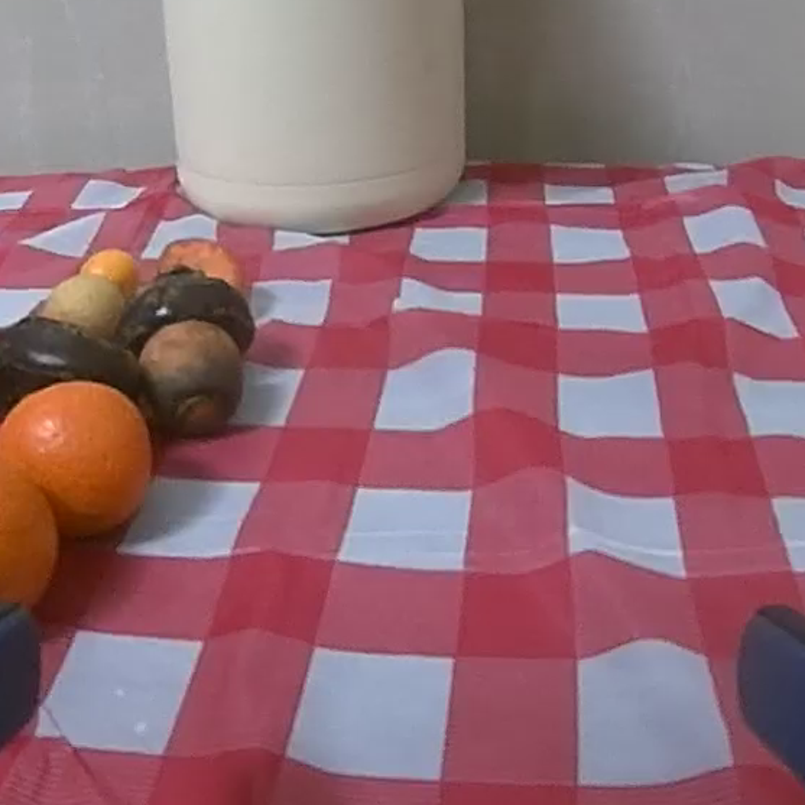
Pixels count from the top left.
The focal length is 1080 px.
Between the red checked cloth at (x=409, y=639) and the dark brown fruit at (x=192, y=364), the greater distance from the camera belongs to the dark brown fruit.
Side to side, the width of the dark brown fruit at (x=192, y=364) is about 2.7 centimetres.
